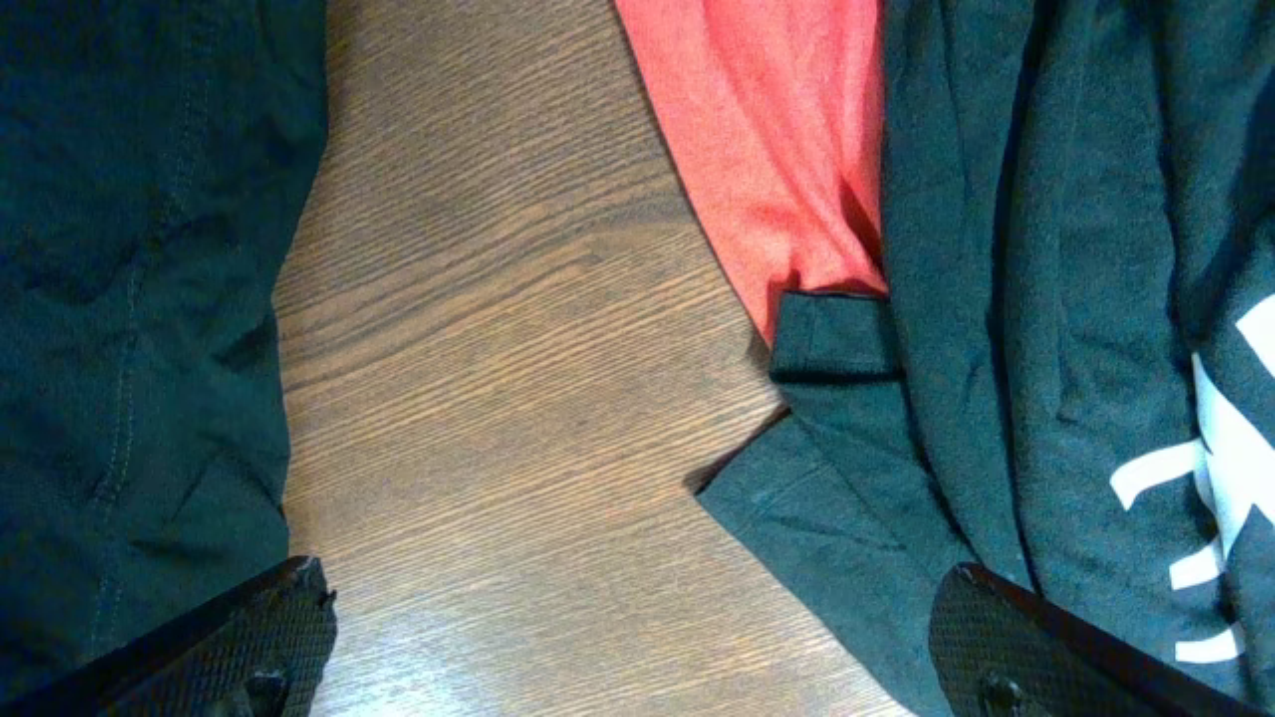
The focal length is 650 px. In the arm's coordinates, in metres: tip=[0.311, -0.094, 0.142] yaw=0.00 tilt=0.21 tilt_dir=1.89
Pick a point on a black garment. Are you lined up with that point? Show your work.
Black garment: pixel (1078, 188)
Going straight down, the gripper lands at: (661, 357)
Error right in the image ~ 0.138 m
Error up in the image ~ 0.063 m
Image right, in the arm's axes = (cos(yaw), sin(yaw)) = (cos(0.00), sin(0.00)) = (1.000, 0.000)
Image up, in the arm's axes = (-sin(yaw), cos(yaw)) = (0.000, 1.000)
Move = error right * image right + error up * image up = 0.138 * (1.000, 0.000) + 0.063 * (0.000, 1.000) = (0.138, 0.063) m
Goal = tip + move = (0.311, -0.094) + (0.138, 0.063) = (0.449, -0.031) m
Length of the move = sqrt(0.138**2 + 0.063**2) = 0.152 m
Lined up (within 0.02 m)? 0.152 >= 0.02, so no
